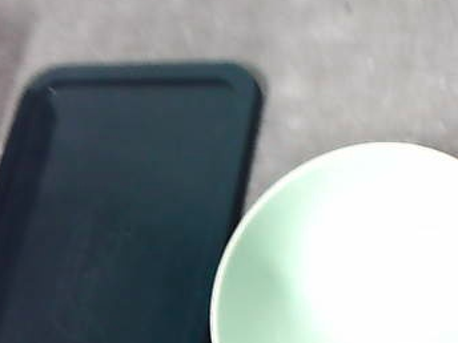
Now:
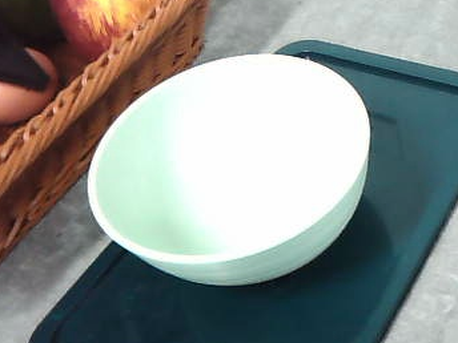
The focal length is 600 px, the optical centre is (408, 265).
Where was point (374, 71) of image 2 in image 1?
[126, 85]
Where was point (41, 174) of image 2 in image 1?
out of view
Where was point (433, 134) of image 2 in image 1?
[200, 144]
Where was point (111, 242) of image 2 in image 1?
out of view
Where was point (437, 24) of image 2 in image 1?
[178, 1]
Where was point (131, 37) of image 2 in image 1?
out of view
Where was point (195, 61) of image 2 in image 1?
out of view
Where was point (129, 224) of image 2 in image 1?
out of view
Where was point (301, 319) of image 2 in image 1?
out of view
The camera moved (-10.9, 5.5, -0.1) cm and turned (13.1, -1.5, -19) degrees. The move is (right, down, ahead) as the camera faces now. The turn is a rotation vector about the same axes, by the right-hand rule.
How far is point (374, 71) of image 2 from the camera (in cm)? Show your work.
Same point in image 1: (126, 85)
Lens distortion: small
With the camera's turn undone = (126, 85) rotated by (-13.1, 1.5, 19) degrees = (207, 153)
Disparity in x = 207 - 374 = -167 px
Pixels from centre = 207 - 408 = -201 px
Depth = (focal length × move right - pixels from centre × move ahead) / disparity = (600 × (-10.9) - (-201) × (-0.1)) / (-167) = (-6540 - 20.1) / (-167) = -6560.1 / (-167) = 39.3 cm
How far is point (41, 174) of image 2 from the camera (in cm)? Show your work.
Same point in image 1: out of view, so can't triangulate
Depth ≈ 33.2 cm
